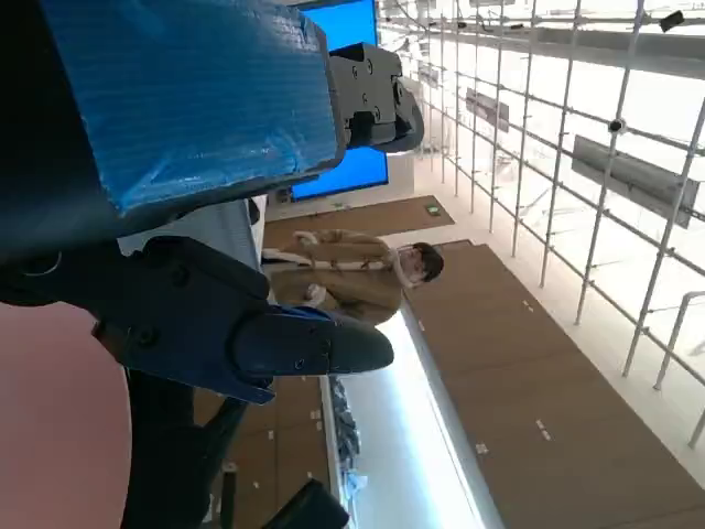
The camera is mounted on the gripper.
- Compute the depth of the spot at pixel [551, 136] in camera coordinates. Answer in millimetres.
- 3860 millimetres
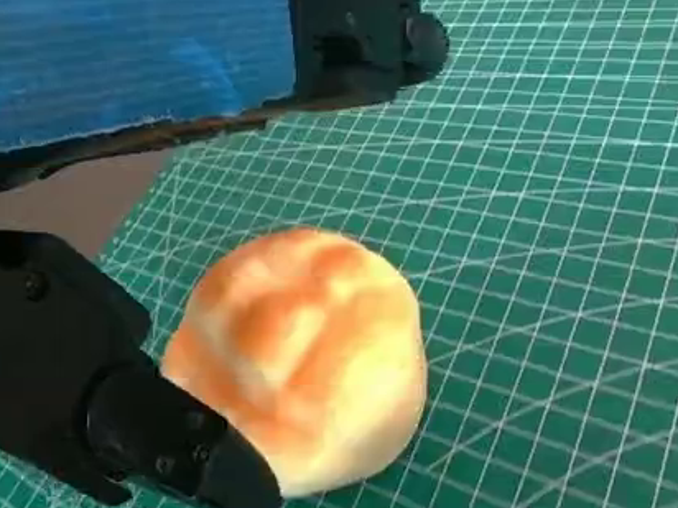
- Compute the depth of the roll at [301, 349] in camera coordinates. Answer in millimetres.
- 167 millimetres
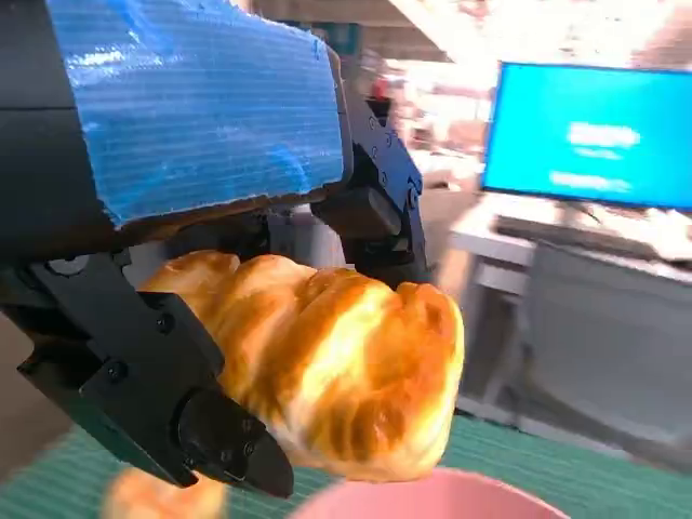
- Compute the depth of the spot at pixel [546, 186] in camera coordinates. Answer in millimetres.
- 1203 millimetres
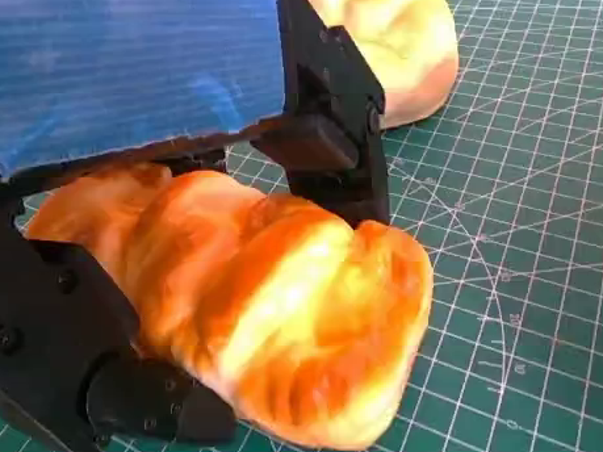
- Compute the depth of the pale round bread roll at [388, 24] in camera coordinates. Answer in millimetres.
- 195 millimetres
